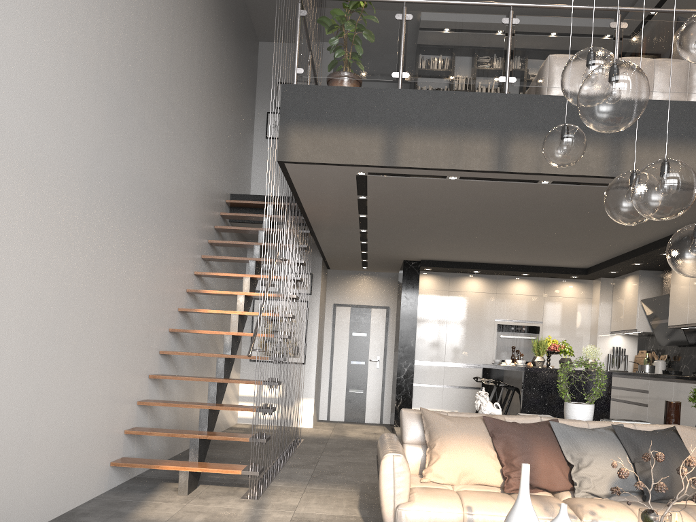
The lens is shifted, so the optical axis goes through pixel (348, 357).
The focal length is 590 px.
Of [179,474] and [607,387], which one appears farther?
[607,387]

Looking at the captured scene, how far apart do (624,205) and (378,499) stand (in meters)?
3.10

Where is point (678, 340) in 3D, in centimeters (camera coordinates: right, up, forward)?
(414, 22, 744)

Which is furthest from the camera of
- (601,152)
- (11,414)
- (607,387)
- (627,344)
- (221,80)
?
(627,344)

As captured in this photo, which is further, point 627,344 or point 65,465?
point 627,344

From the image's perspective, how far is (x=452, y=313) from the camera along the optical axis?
9294 millimetres

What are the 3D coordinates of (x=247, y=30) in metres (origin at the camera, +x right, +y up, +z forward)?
(-1.42, 4.66, 8.46)

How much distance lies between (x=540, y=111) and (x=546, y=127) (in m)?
0.13

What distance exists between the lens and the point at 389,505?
340 centimetres

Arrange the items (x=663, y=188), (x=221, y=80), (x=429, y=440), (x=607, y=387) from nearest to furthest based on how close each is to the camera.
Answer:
(x=663, y=188) → (x=429, y=440) → (x=607, y=387) → (x=221, y=80)

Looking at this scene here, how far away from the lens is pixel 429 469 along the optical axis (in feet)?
12.5

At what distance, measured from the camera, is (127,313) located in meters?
4.84

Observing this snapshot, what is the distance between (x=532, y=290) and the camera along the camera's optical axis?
9.25m

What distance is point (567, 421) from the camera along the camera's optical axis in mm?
4158

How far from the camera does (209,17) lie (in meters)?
6.61

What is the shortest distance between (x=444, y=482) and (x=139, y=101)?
12.6 feet

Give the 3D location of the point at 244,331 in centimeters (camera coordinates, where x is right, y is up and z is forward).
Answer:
(-162, 41, 928)

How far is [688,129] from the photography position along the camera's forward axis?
4521 mm

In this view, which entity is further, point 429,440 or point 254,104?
point 254,104

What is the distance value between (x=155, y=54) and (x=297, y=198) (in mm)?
1695

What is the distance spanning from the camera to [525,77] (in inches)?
183

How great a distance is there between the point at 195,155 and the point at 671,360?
6.50 meters

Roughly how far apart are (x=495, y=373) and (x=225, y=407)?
4487 millimetres
